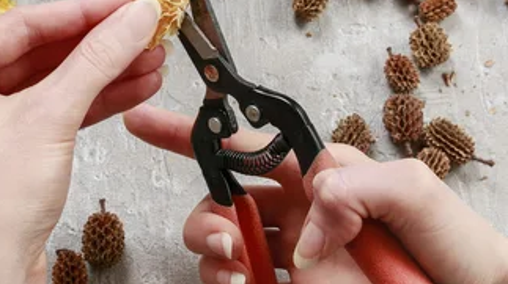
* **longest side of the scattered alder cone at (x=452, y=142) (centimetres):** 3.9
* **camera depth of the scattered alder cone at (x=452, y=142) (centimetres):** 85.2
